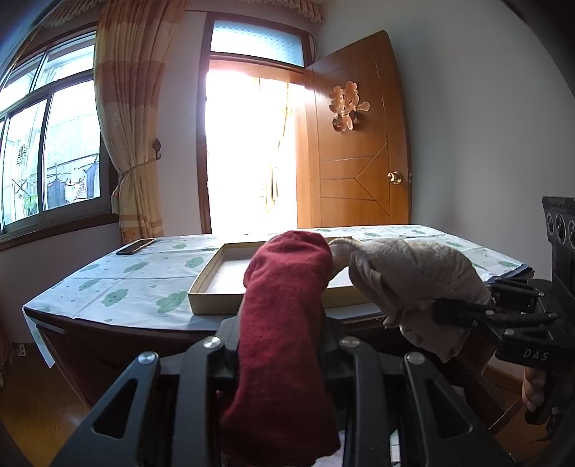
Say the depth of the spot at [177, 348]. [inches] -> 8.0 inches.
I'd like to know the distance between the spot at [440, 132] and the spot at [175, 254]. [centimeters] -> 108.2 centimeters.
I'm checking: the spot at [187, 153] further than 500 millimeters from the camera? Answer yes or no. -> Yes.
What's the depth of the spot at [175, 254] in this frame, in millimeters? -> 494 millimeters.
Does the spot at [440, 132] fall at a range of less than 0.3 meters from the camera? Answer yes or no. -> No.
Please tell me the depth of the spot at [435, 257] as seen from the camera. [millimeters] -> 116 millimeters.
